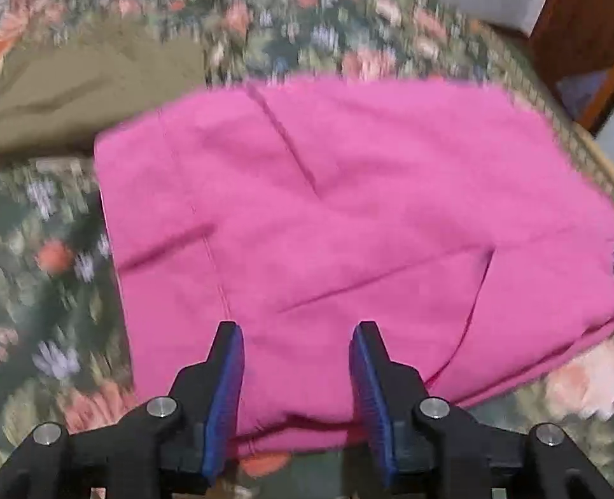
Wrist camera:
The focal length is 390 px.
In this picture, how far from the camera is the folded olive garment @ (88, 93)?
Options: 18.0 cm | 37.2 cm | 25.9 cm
25.9 cm
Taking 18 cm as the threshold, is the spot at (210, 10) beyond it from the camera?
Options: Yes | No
Yes
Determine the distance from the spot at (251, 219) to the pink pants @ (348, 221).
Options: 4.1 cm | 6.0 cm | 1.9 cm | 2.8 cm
4.1 cm
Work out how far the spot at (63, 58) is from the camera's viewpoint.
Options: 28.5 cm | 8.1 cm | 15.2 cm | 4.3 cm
28.5 cm
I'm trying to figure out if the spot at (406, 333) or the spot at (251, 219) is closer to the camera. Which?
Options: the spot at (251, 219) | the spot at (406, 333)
the spot at (406, 333)
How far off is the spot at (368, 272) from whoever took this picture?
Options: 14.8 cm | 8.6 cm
14.8 cm
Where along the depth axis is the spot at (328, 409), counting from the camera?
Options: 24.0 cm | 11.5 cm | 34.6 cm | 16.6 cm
11.5 cm
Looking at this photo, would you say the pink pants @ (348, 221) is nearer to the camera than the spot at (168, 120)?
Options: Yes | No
Yes
